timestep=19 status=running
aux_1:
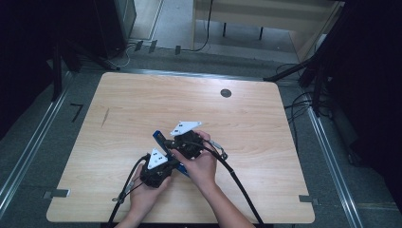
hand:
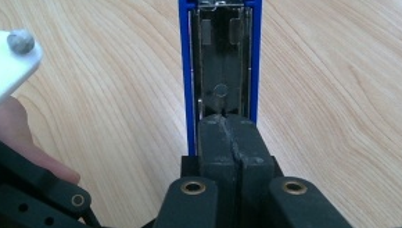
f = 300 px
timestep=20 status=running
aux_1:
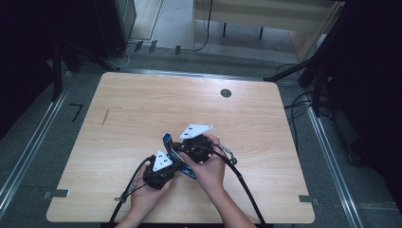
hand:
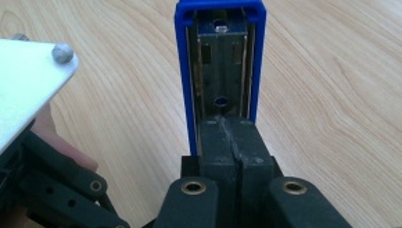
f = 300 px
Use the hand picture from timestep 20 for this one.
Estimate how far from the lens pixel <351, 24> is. Around 27.3 cm
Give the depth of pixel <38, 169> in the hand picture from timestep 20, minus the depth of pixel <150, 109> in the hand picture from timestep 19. -9.3 cm
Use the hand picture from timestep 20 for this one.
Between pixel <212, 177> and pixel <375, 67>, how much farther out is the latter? Around 16.3 cm
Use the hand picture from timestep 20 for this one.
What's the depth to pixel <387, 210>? Around 17.6 cm
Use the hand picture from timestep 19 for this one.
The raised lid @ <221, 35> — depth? Around 9.9 cm
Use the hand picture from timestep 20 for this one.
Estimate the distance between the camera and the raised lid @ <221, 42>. Around 9.7 cm
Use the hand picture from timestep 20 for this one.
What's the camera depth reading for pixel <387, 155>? Around 19.7 cm
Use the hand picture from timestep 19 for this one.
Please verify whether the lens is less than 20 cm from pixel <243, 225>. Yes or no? Yes
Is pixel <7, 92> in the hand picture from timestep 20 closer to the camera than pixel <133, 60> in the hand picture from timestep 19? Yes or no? Yes
